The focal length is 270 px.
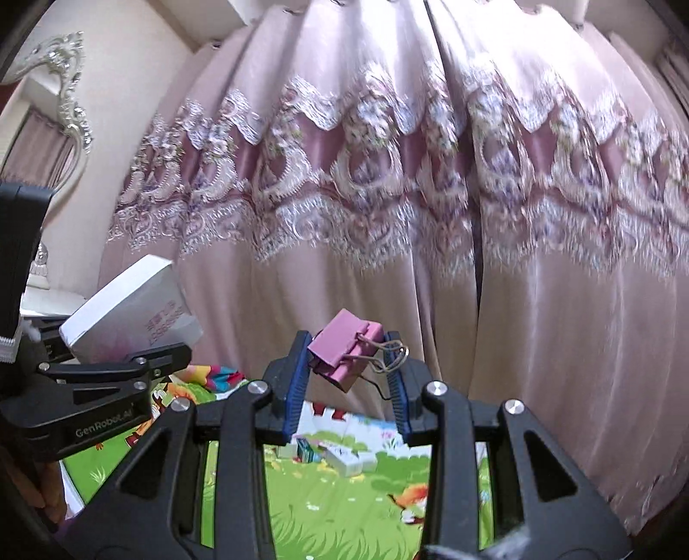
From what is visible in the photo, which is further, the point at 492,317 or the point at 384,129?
the point at 384,129

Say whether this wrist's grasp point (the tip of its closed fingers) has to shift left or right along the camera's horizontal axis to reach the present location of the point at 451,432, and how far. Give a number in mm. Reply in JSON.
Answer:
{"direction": "right", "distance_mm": 27}

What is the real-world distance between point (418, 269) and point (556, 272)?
355mm

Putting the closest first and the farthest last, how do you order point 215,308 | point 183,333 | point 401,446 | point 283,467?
point 183,333 < point 283,467 < point 401,446 < point 215,308

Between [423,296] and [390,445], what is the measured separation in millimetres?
387

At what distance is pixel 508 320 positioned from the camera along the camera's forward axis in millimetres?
501

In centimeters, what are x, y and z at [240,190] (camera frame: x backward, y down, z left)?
(-80.4, -26.6, 36.0)

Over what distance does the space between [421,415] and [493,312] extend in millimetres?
543

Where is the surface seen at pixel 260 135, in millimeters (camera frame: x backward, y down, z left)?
(-834, -488, 316)

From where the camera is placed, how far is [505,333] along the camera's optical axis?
50.5cm

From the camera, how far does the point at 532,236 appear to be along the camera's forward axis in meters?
0.50

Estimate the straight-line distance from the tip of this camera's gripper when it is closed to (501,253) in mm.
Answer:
502

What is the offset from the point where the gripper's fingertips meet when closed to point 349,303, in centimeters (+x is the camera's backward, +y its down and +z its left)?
(-51.9, 4.6, -0.3)

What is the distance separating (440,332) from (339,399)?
0.33 m

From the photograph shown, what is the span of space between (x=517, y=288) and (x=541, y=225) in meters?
0.19

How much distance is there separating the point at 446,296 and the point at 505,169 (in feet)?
1.09

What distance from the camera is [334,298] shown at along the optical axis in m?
0.67

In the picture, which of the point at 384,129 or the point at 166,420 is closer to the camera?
the point at 166,420

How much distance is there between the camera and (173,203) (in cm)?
78.0

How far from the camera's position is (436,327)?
0.60m

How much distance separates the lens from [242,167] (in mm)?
802

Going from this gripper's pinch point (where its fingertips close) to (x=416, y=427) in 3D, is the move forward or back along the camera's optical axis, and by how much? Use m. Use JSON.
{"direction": "back", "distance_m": 0.062}

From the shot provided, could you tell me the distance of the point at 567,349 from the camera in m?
0.43

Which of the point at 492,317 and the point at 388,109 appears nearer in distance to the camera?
the point at 492,317

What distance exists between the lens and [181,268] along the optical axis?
26.98 inches

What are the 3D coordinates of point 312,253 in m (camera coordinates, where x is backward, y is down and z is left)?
(-0.688, -0.042, 0.093)

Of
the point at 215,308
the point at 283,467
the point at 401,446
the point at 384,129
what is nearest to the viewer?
the point at 283,467
